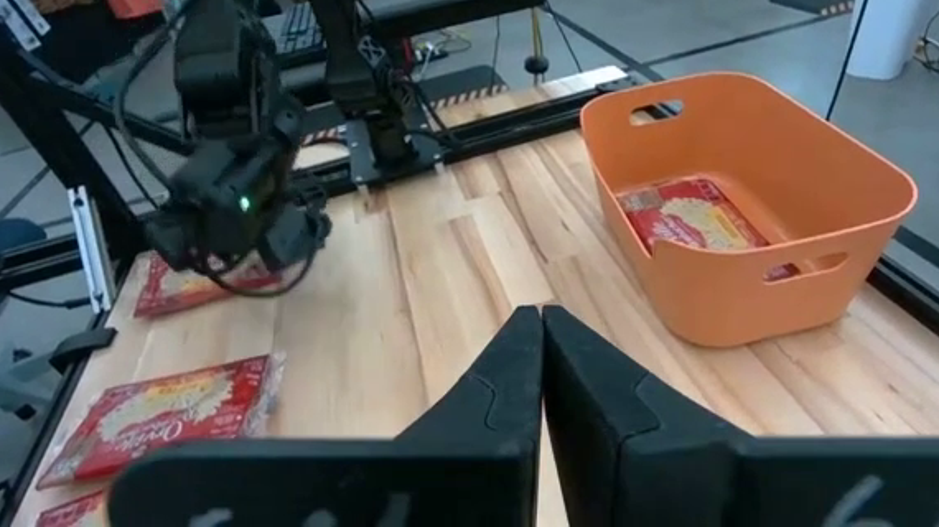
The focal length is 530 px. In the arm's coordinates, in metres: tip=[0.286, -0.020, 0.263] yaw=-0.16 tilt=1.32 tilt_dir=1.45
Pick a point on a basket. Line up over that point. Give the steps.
Basket: at (862, 205)
Where the gripper would land: below the image
Error right in the image ≈ 0.251 m
Error up in the image ≈ 0.272 m
Image right, in the arm's axes = (cos(yaw), sin(yaw)) = (cos(-0.16), sin(-0.16)) = (0.987, -0.159)
Image up, in the arm's axes = (-sin(yaw), cos(yaw)) = (0.159, 0.987)
Move = error right × image right + error up × image up = 0.251 × (0.987, -0.159) + 0.272 × (0.159, 0.987) = (0.291, 0.229) m
Goal = tip + move = (0.286, -0.020) + (0.291, 0.229) = (0.577, 0.209) m
Length of the move = √(0.291² + 0.229²) = 0.370 m
Already lined up (within 0.02 m)? 0.370 ≥ 0.02, so no
